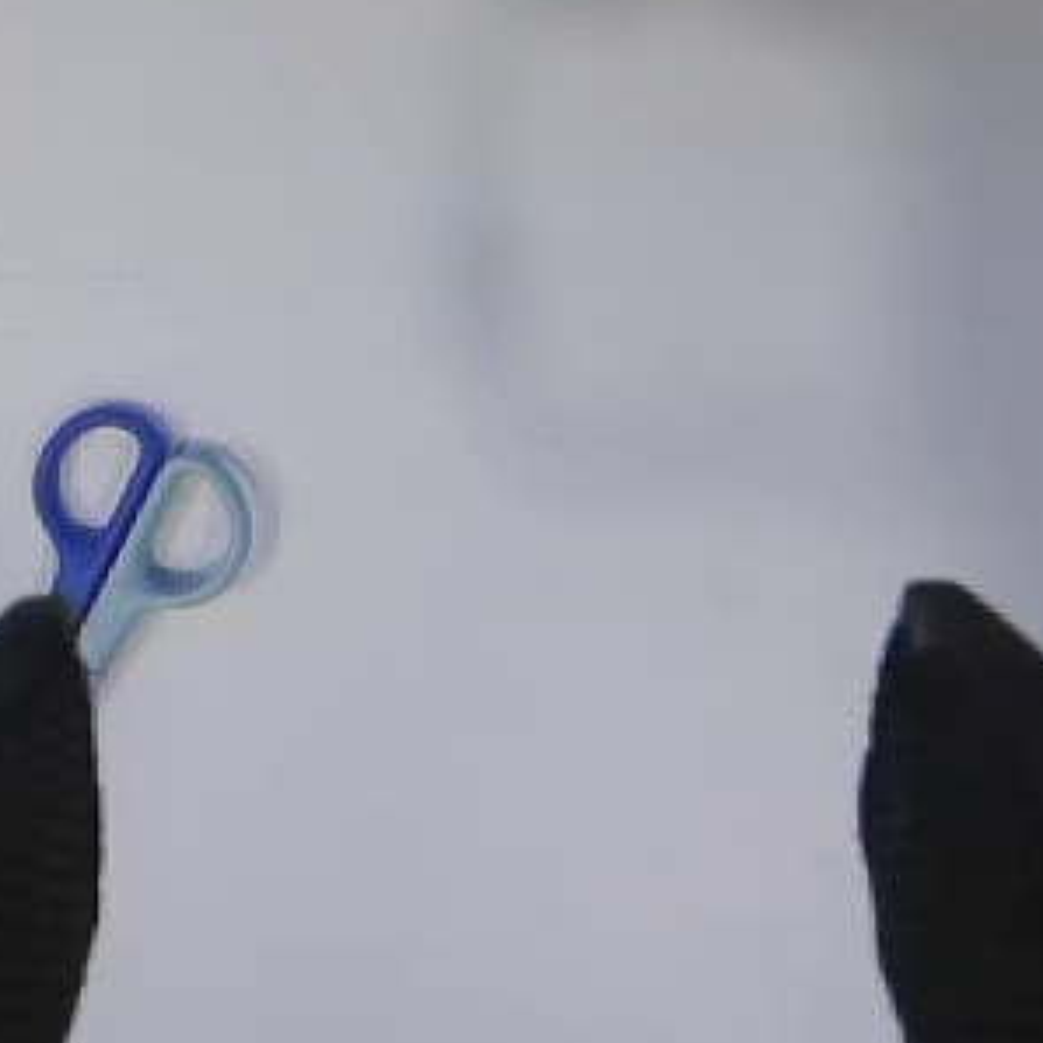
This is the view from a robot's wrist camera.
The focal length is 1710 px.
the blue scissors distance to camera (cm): 38.4
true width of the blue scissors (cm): 4.7
